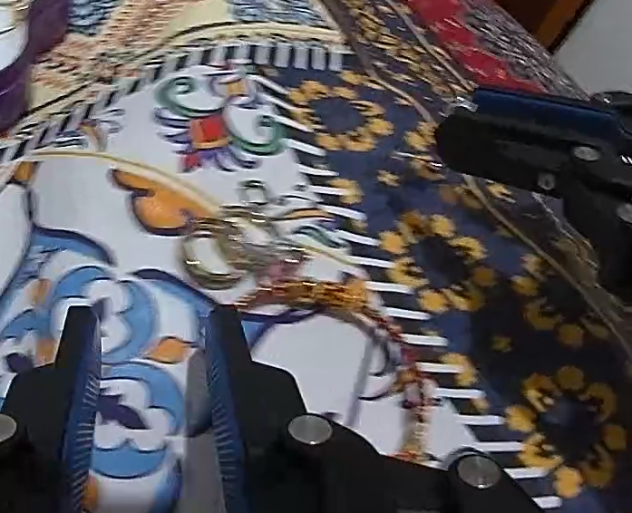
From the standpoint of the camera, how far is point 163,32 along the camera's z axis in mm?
215

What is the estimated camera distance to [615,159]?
0.13 metres

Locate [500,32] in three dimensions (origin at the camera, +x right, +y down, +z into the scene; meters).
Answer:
(0.139, -0.148, 0.357)

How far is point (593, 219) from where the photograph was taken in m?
0.12

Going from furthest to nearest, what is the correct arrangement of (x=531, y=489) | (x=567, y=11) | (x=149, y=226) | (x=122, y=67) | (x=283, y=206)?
(x=567, y=11) > (x=122, y=67) > (x=283, y=206) > (x=149, y=226) > (x=531, y=489)

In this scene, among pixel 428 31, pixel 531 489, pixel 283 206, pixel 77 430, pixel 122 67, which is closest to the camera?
pixel 77 430

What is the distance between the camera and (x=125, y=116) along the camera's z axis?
184 mm

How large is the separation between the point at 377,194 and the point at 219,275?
0.226ft

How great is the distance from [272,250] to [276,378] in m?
0.08

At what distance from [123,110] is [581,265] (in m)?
0.18

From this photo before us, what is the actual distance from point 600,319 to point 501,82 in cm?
18.3

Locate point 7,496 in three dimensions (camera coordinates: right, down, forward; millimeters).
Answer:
(-40, 35, 64)

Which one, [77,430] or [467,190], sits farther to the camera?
[467,190]

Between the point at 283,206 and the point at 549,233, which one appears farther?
the point at 549,233

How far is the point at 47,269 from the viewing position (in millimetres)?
149

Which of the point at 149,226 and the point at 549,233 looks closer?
the point at 149,226

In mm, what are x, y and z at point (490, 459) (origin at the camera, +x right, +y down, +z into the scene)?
(29, 32, 81)

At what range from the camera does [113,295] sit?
14.4 centimetres

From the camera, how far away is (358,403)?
145 millimetres

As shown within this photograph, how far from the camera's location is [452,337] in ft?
0.55

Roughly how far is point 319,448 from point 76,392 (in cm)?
4.2

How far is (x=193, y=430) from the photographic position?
12.9 cm
